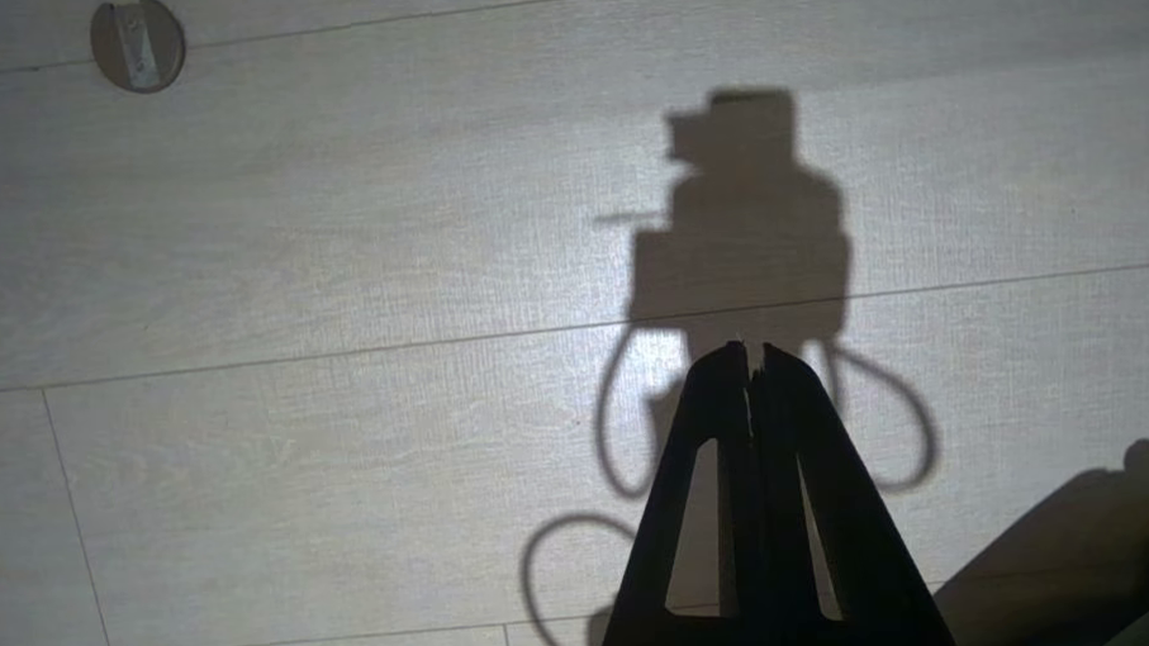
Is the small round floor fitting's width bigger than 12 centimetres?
no
